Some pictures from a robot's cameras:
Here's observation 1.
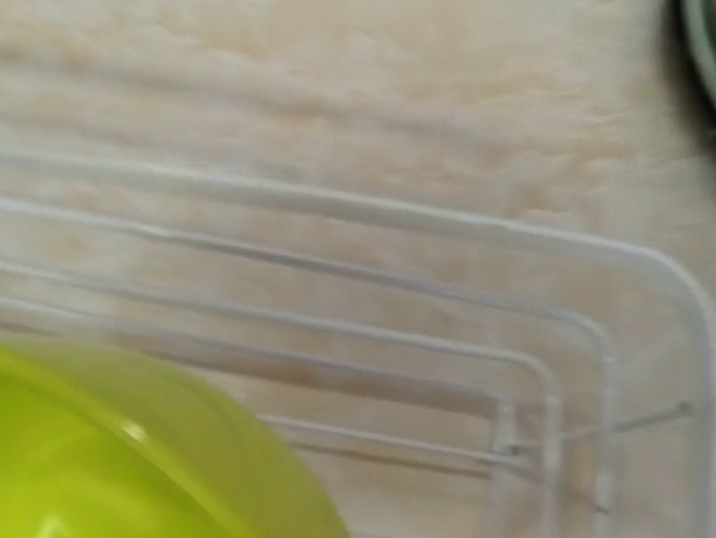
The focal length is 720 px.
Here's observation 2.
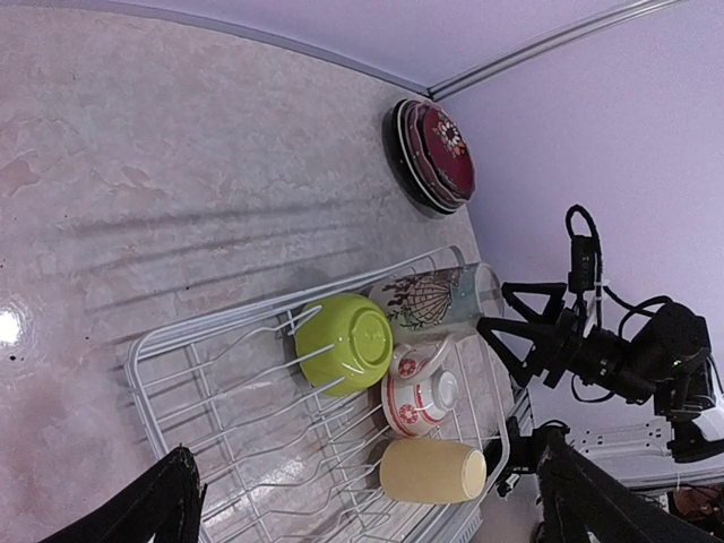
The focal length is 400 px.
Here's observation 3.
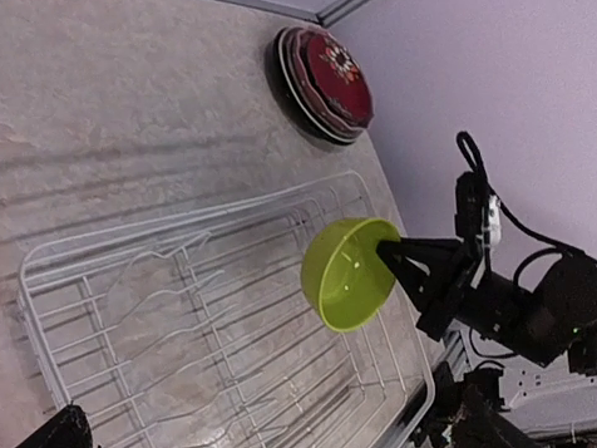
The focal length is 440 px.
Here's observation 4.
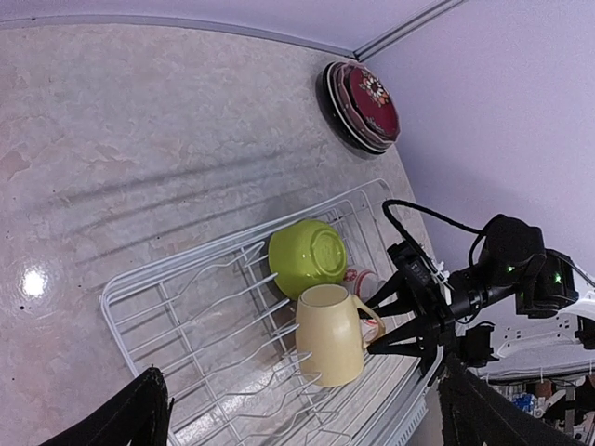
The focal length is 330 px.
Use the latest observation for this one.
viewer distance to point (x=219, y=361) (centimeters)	35
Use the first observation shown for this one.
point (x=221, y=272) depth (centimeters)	26
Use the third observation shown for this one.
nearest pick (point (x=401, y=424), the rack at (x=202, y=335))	rack at (x=202, y=335)
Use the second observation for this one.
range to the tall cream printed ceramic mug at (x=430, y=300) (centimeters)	42
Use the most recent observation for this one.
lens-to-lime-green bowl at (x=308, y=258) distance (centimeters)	38
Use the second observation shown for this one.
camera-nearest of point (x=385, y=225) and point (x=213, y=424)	point (x=213, y=424)
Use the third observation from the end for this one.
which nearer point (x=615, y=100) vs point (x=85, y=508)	point (x=85, y=508)
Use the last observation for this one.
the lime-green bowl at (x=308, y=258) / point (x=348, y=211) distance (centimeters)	22
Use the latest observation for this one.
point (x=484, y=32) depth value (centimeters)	61
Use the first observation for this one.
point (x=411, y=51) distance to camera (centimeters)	31
